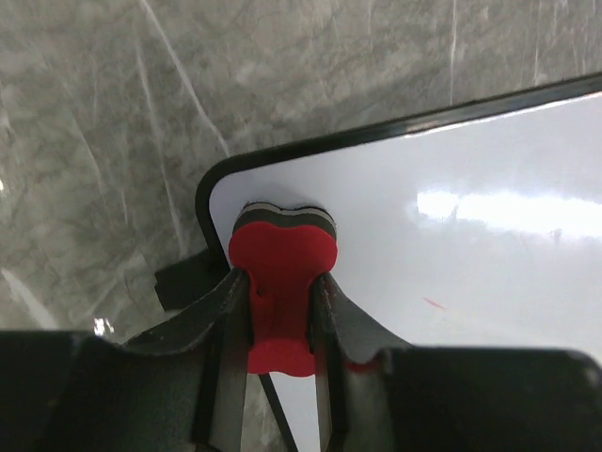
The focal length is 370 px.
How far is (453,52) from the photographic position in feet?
0.803

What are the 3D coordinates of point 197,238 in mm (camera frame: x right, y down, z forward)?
(-47, 5, 168)

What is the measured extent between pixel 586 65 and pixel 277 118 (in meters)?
0.355

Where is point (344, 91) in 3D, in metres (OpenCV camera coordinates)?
(0.024, -0.074, 0.199)

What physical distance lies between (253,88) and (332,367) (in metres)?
0.141

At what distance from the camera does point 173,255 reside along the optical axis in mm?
164

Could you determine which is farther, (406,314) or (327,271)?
(406,314)

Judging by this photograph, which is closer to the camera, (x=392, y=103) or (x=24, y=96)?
(x=24, y=96)

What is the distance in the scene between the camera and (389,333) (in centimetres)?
8.2

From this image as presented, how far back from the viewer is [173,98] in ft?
0.497

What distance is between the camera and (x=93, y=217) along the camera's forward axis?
0.472ft

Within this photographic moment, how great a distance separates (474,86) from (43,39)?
258mm

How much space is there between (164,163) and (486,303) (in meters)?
0.143

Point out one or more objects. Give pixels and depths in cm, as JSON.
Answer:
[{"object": "small red fleck", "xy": [433, 303], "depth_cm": 14.5}, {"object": "red eraser", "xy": [283, 249], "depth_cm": 12.2}]

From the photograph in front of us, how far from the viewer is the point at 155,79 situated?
147mm

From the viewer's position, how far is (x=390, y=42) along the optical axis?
8.31 inches

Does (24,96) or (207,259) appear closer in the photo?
(24,96)

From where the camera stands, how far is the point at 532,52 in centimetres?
29.9
